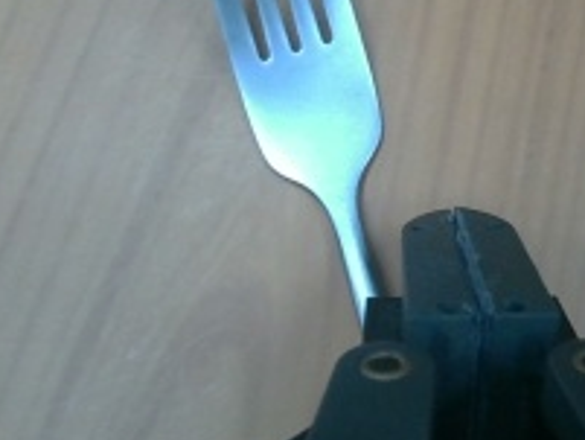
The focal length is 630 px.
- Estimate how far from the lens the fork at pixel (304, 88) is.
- 11.8 cm.
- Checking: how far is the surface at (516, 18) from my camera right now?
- 11.6 cm.
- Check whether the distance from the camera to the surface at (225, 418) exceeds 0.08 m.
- Yes.
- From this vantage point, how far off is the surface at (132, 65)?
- 12.5 cm.
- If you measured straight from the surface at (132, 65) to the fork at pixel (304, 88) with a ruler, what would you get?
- 3.3 cm.
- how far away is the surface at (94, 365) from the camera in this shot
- 11.7 cm.
